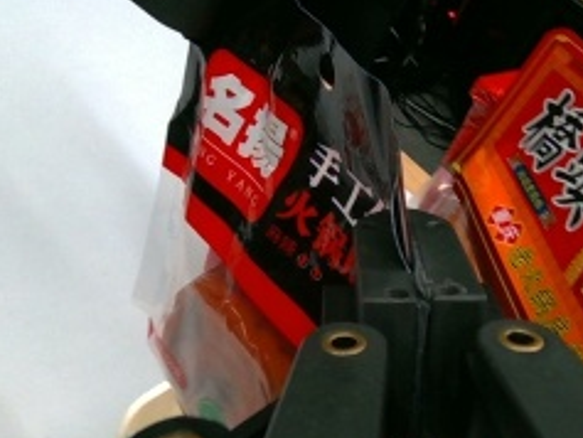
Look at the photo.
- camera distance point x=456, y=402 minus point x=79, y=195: -0.299 metres
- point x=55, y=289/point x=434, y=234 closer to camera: Point x=434, y=234
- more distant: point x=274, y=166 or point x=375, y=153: Point x=274, y=166
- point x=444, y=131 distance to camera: 2.007 metres
